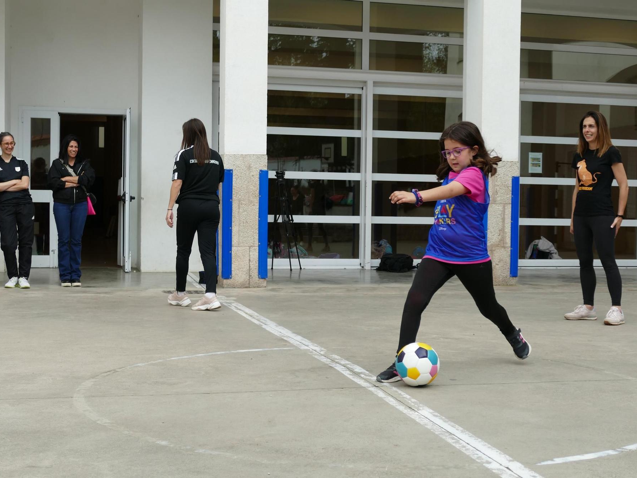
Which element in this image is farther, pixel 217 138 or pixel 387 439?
pixel 217 138

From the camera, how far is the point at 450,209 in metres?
5.08

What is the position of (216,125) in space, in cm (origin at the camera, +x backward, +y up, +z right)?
(-1259, 178, -161)

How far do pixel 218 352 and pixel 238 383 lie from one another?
1013 millimetres

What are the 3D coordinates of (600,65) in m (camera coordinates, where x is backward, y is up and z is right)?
(-14.37, 3.13, 5.10)

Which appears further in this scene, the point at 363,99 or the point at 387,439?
the point at 363,99

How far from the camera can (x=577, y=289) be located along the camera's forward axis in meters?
10.5

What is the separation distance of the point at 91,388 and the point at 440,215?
94.4 inches

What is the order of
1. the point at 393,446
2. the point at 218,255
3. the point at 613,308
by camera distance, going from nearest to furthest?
1. the point at 393,446
2. the point at 613,308
3. the point at 218,255

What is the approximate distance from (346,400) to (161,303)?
14.9ft

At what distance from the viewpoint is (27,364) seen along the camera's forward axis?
537 centimetres

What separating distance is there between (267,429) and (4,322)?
13.6 ft

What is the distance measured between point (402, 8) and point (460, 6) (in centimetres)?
105

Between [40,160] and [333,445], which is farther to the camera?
[40,160]

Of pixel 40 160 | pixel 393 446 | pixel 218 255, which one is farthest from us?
pixel 40 160

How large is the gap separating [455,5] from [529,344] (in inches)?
362

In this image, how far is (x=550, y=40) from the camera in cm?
1406

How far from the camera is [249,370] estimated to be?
17.1ft

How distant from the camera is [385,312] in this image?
8.14 meters

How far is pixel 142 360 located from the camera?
553 centimetres

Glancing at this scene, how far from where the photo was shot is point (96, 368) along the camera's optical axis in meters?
5.27

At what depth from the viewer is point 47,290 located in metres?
9.59

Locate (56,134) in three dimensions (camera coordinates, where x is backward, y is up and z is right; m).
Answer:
(-12.22, 1.60, -3.99)
